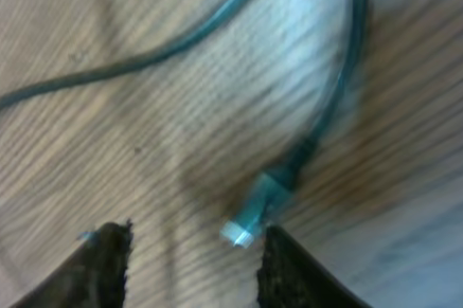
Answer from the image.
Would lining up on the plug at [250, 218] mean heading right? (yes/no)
yes
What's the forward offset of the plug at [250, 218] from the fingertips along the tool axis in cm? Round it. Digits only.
2
